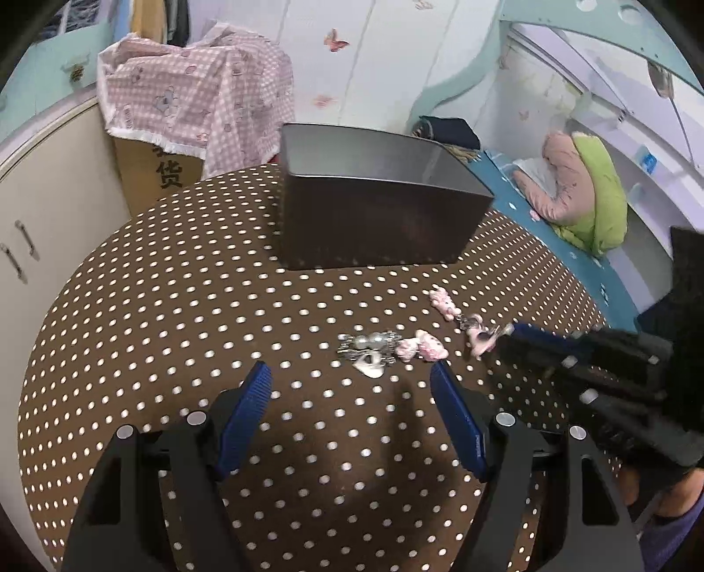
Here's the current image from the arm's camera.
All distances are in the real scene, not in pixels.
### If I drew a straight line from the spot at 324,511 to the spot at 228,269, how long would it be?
150 mm.

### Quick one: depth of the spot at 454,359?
158 mm.

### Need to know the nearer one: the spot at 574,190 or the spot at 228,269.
The spot at 228,269.

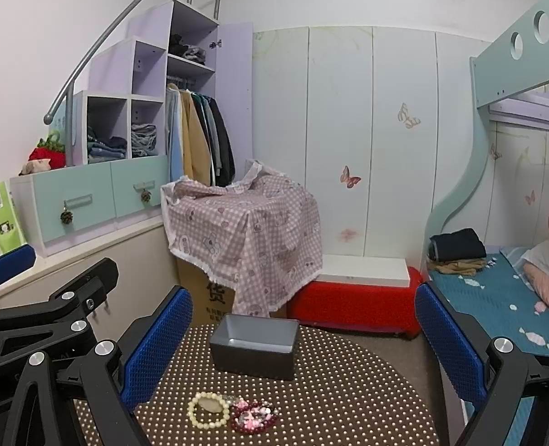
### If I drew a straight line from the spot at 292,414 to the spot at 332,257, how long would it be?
1442 mm.

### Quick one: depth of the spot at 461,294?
1071 mm.

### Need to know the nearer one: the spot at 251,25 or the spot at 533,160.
The spot at 533,160.

